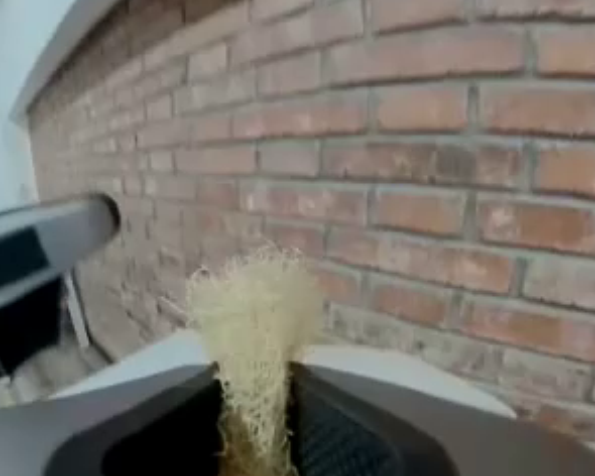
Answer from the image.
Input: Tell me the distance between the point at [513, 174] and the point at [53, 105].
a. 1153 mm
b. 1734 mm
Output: b
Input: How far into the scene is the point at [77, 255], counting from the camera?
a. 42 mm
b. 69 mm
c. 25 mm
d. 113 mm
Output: d
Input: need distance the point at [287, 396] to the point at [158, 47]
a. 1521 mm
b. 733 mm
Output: b
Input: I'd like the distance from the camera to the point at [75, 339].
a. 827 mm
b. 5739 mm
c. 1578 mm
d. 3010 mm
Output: c
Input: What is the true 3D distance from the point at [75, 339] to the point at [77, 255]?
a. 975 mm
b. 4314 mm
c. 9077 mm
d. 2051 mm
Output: d
